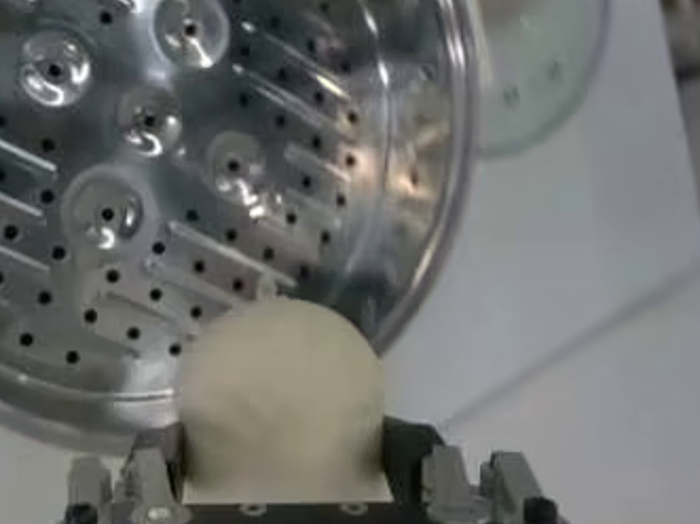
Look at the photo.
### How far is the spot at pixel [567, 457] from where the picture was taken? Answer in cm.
Looks like 56.2 centimeters.

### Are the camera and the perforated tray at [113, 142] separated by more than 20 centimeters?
yes

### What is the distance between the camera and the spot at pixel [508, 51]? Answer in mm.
Depth: 628 millimeters.

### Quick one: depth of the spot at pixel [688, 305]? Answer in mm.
736 millimeters from the camera.

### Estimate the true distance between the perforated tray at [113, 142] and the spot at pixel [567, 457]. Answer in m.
The distance is about 0.420 meters.

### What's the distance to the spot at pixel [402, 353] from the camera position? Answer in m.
The depth is 0.618 meters.

